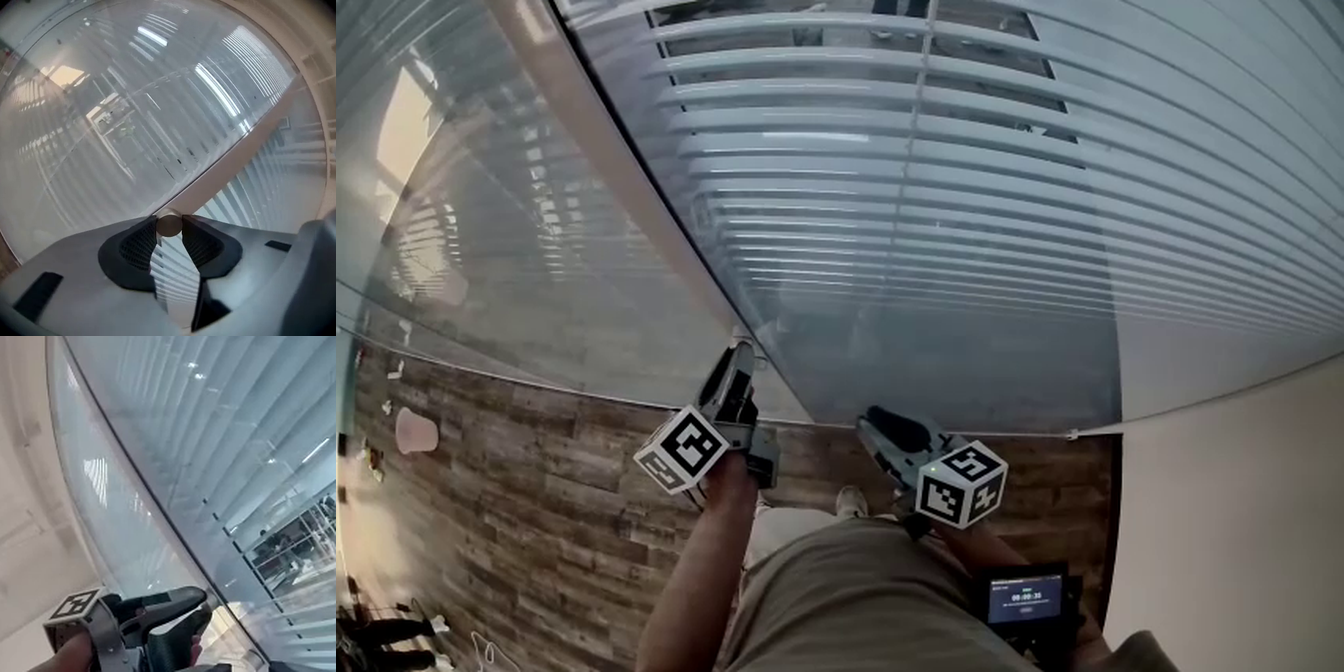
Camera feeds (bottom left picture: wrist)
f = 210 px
[request] point (101, 656) further than 40 centimeters from cam
[reply] No
[request] Please report the distance between the lens and point (123, 616). (Unit: centimetres)
[reply] Approx. 23.4 centimeters
[request] Please report the distance between the lens and point (306, 660). (Unit: centimetres)
[reply] Approx. 16.6 centimeters
[request] Tell me the distance from the viewpoint to point (134, 385). (Unit: centimetres)
[reply] Approx. 31.6 centimeters
[request] For my depth test, please say which of point (65, 647) and point (78, 601) is the farther object.
[reply] Point (78, 601)
